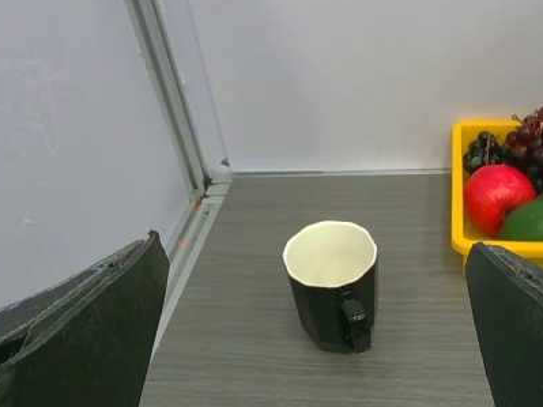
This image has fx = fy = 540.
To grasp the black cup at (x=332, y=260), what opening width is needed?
3 inches
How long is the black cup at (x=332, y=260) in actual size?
5 inches
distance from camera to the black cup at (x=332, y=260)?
20 inches
